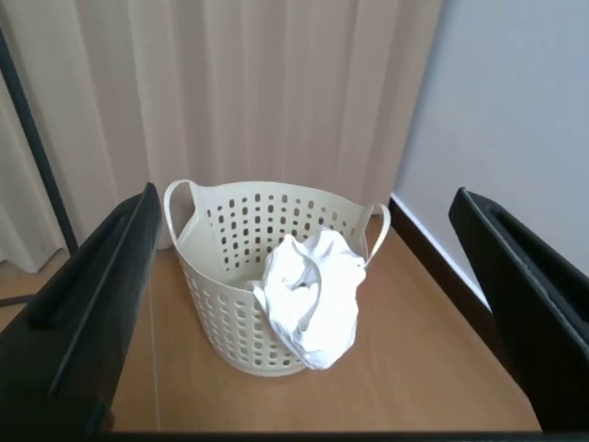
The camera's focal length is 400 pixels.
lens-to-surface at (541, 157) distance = 85.2 cm
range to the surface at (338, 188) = 133.9 cm
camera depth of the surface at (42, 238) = 112.0 cm
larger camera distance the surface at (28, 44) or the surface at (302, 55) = the surface at (302, 55)
